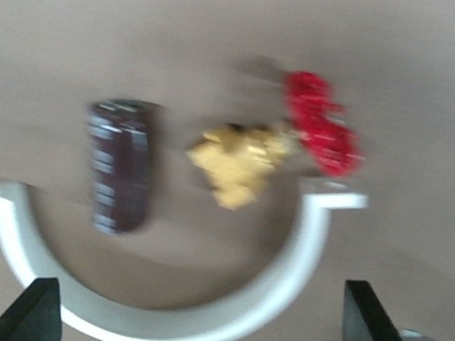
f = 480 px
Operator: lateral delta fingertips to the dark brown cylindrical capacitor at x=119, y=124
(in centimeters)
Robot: 4.1 cm left
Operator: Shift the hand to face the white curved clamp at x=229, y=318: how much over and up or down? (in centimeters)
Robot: 0.9 cm right; 5.0 cm down
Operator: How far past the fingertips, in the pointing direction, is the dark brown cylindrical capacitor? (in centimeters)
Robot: approx. 6.2 cm
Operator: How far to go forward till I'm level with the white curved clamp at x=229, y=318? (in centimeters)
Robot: approx. 9.0 cm
